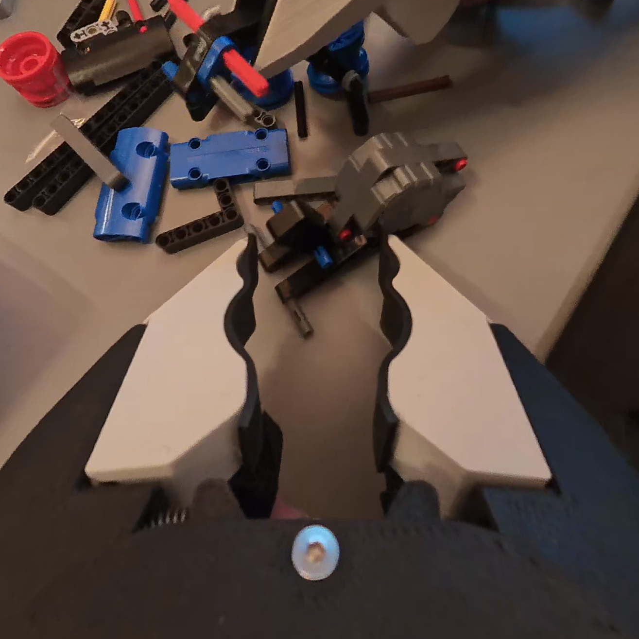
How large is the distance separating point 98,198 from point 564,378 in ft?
0.705

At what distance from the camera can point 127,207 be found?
17.4cm

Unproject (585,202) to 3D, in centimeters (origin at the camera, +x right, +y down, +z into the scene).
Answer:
(11.5, -5.1, 16.4)

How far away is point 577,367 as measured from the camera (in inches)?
5.52

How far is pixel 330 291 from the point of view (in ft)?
0.546

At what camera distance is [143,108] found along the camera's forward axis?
18.6cm

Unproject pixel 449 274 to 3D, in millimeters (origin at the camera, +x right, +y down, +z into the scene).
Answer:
(55, -20, 163)

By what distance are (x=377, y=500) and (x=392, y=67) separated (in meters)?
0.197

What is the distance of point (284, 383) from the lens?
161 millimetres

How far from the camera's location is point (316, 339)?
163 mm

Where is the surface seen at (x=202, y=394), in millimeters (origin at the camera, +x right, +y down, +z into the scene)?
(-22, 14, 77)

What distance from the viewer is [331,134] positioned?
182 mm

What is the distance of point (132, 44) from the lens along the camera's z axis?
18.7 cm

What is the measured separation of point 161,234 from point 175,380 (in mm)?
112

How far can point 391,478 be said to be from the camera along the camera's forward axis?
0.146 m

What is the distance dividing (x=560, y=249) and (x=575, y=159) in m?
0.045
